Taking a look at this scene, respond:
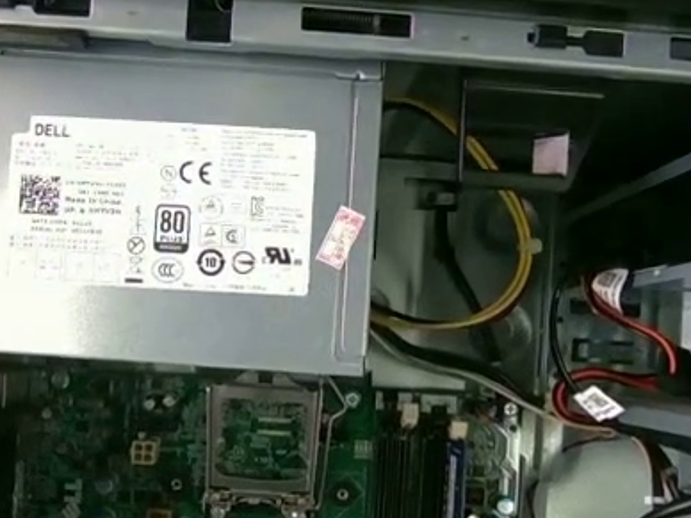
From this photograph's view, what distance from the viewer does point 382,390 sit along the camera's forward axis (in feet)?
1.068

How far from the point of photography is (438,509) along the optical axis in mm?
311

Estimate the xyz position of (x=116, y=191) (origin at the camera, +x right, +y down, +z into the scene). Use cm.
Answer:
(-5.8, -1.7, 17.8)

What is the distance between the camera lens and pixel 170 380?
0.316m

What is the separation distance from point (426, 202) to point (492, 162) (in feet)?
0.485

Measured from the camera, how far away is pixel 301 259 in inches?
7.13

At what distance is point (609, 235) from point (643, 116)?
8.4 cm

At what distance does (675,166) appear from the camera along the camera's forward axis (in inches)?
10.19

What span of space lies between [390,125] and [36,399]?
0.651 feet

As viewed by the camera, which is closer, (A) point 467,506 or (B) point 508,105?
(B) point 508,105

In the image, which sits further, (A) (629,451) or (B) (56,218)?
(A) (629,451)

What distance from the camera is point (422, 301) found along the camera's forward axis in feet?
1.121

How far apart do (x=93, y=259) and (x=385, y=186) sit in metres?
0.192

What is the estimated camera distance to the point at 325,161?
0.606 feet

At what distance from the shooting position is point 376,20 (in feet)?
0.598

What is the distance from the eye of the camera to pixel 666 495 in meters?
0.287

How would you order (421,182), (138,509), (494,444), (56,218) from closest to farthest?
1. (56,218)
2. (138,509)
3. (494,444)
4. (421,182)

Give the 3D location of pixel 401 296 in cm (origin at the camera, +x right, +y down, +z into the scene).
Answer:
(2.6, 1.8, 34.1)

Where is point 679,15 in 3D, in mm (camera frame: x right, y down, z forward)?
(83, -60, 188)

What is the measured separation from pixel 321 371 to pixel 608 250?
17.1cm

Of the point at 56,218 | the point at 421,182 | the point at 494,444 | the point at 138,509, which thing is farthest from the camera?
the point at 421,182

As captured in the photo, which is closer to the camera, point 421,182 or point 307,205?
point 307,205

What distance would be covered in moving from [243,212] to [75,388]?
0.177 m
